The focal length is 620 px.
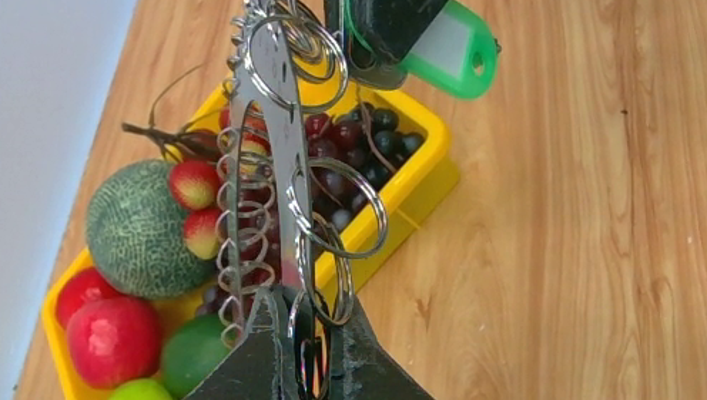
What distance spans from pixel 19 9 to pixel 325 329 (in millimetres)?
814

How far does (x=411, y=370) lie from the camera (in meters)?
0.409

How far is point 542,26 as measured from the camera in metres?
0.474

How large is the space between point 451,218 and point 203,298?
0.696ft

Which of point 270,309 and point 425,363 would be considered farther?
point 425,363

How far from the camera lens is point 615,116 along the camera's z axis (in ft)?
1.346

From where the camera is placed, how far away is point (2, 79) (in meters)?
0.729

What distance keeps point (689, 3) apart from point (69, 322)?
0.511 metres

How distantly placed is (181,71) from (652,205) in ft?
1.827

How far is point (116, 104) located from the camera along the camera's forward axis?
805mm

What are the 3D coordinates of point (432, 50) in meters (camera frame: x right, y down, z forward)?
(0.019, -0.036, 0.151)

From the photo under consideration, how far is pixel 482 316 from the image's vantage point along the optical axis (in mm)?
399

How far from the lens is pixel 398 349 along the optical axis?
42.2cm

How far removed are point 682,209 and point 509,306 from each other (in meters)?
0.113

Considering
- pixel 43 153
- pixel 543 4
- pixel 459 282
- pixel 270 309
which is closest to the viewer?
pixel 270 309

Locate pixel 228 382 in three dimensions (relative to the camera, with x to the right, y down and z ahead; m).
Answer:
(-0.018, 0.027, 0.089)

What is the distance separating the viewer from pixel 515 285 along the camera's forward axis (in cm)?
39.6

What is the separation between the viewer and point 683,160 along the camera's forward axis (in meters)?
0.374

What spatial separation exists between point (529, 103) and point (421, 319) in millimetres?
173

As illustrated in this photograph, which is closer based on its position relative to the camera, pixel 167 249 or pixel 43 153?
pixel 167 249

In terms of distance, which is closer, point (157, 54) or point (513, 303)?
point (513, 303)

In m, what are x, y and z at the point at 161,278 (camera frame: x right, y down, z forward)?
(-0.152, 0.062, 0.479)

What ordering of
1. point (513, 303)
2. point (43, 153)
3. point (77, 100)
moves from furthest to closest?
1. point (77, 100)
2. point (43, 153)
3. point (513, 303)
